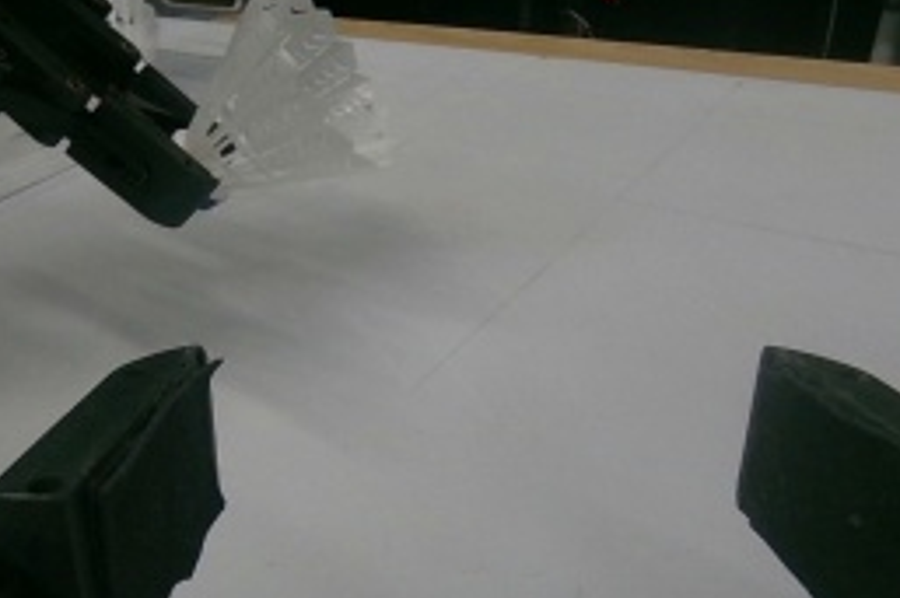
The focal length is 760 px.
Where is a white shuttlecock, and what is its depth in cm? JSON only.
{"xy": [288, 120], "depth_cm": 22.0}
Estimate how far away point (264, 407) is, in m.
0.225
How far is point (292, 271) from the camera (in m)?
0.286
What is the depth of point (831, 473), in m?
0.085
